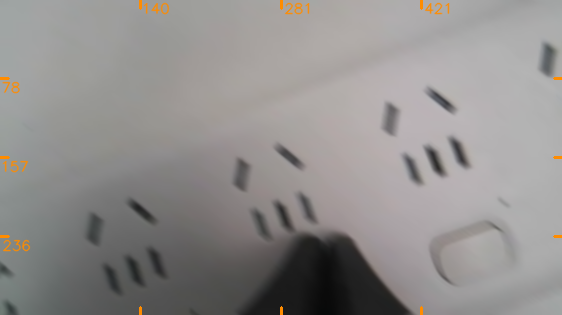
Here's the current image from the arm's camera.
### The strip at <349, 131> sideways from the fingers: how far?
0.3 inches right

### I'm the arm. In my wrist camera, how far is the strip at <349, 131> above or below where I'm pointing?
1.4 inches up

